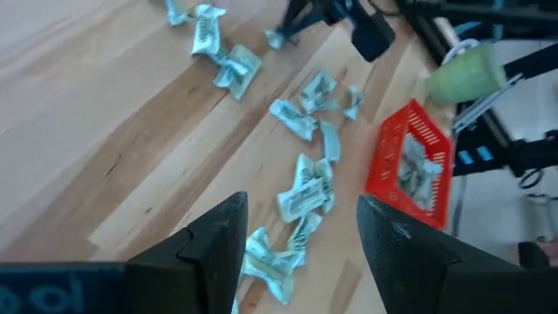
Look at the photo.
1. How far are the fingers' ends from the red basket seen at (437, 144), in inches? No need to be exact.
16 inches.
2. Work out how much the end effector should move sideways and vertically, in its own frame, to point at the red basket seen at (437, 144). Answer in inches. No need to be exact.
Right: 9 inches and down: 3 inches.
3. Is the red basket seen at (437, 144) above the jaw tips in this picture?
Yes.
